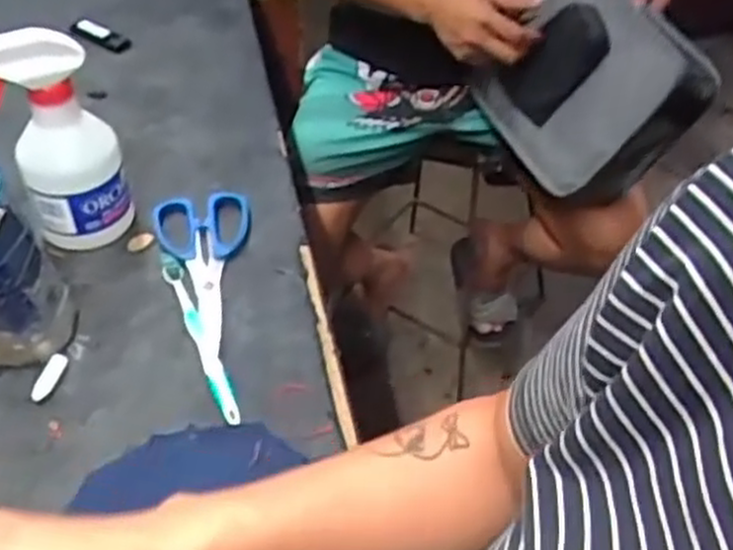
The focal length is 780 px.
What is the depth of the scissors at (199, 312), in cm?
63.0
